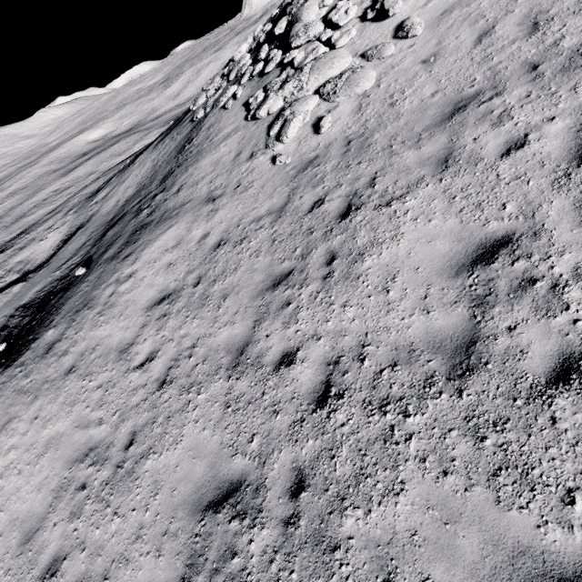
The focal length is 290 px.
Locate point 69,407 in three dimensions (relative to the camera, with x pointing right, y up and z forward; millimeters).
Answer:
(-5948, -3139, 7816)

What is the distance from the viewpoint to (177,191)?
13.0 m

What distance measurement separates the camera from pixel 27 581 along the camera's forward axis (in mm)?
5566

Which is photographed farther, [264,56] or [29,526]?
[264,56]

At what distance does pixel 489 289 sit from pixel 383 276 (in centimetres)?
167

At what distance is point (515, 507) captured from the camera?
3.17m

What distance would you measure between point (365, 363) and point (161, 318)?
6.06 m

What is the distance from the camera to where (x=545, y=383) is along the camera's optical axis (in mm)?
3605

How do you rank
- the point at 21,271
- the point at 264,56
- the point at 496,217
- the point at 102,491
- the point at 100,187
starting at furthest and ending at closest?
the point at 100,187 > the point at 21,271 > the point at 264,56 > the point at 102,491 > the point at 496,217

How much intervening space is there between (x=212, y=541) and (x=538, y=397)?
5.01 metres

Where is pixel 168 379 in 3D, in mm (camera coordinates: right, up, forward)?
(-2865, -2077, 6816)

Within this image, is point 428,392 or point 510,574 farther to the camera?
point 428,392

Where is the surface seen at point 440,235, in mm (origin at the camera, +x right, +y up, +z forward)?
(2735, 1022, 5320)

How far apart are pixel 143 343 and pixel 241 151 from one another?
8107mm

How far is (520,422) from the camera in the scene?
11.5ft

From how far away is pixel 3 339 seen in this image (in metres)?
13.8

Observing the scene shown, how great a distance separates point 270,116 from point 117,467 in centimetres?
1216

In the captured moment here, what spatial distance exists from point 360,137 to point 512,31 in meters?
4.04

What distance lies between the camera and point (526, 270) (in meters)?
4.35

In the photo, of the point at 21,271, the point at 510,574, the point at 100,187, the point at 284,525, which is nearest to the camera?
the point at 510,574

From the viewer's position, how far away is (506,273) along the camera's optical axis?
4473mm

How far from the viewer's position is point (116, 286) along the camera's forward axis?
10406mm

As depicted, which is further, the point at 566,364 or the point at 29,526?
the point at 29,526
